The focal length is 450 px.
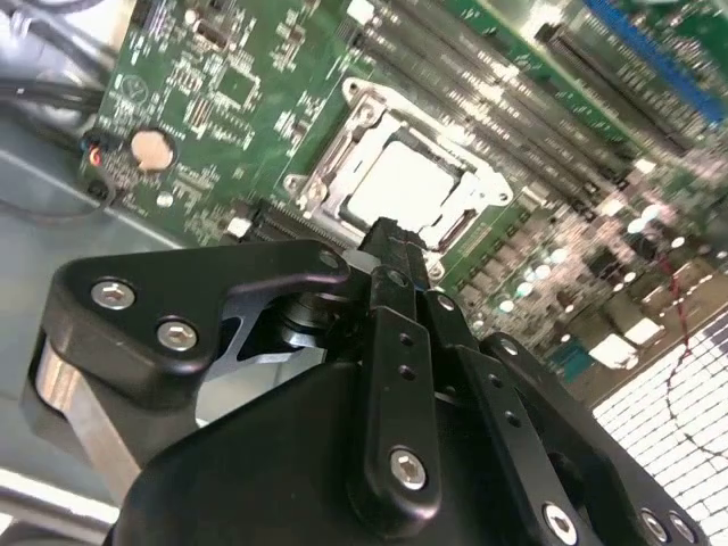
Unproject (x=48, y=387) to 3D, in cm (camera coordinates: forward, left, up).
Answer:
(7.1, 5.0, -1.9)

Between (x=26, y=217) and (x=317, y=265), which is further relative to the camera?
(x=26, y=217)

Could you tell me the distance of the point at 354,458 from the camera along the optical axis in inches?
2.53

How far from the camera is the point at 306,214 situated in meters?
0.24

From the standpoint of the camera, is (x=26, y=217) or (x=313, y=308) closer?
(x=313, y=308)

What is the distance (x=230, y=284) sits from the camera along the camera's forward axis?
0.278ft

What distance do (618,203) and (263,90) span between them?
0.18m

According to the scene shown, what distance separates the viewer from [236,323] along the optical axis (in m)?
0.09

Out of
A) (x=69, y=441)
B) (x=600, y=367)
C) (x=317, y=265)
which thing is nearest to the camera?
(x=69, y=441)

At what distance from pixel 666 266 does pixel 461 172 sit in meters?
0.13

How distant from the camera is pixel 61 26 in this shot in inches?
8.27

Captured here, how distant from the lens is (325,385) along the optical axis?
0.08 metres

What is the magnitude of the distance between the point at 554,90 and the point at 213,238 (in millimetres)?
185

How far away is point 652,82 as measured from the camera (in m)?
0.20

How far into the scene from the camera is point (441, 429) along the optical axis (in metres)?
0.08

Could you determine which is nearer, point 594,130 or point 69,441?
point 69,441

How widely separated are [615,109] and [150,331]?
22.1 centimetres

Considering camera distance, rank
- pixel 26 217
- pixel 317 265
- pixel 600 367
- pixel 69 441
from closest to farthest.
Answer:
pixel 69 441
pixel 317 265
pixel 26 217
pixel 600 367

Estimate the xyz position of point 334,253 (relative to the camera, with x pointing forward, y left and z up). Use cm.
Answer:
(11.4, 0.7, 0.5)

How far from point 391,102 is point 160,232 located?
141 millimetres

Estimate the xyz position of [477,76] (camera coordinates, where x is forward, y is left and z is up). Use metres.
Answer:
(0.202, -0.052, 0.087)

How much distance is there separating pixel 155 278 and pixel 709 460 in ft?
0.79

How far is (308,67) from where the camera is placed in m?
0.20
